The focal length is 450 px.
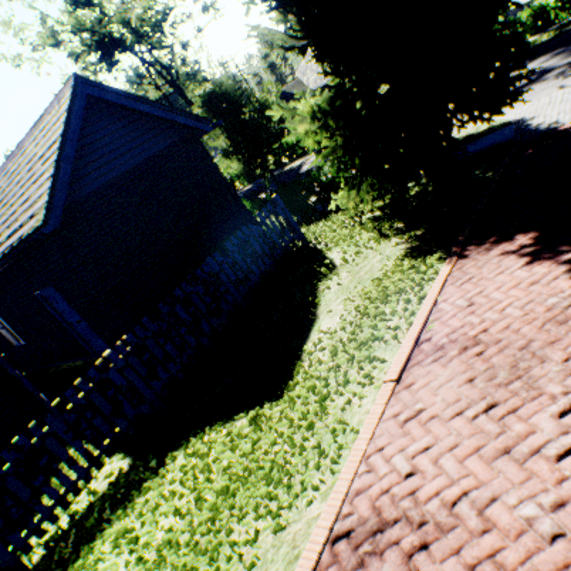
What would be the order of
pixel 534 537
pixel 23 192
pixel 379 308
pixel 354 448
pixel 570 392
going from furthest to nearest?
pixel 23 192, pixel 379 308, pixel 354 448, pixel 570 392, pixel 534 537

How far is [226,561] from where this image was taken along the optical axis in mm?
4362

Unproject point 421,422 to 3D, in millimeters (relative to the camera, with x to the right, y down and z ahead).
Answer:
(1391, 1378, 4539)

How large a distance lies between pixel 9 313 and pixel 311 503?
44.7ft

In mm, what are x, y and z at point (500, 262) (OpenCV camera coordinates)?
(3201, -359, 6488)

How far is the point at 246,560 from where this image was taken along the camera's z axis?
14.2 feet

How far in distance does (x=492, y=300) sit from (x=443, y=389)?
167cm

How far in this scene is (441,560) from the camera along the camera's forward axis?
3.27m

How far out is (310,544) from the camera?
4.02 metres

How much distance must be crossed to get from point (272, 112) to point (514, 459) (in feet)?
29.6

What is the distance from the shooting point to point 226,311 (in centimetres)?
922

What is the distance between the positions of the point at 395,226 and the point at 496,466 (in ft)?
25.2

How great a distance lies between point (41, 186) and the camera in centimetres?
1031

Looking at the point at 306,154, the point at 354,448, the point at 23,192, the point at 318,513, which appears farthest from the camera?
the point at 306,154

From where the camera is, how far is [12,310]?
14523 millimetres

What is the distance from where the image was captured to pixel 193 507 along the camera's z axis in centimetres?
544

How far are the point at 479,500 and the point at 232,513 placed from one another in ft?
8.64

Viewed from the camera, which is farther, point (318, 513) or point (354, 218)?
point (354, 218)

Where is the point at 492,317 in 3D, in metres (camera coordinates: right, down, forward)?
(2.56, 0.38, 5.41)

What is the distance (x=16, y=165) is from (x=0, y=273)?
3017 millimetres

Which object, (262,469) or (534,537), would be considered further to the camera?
(262,469)

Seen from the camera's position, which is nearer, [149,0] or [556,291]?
[556,291]

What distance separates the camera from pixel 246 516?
481 cm
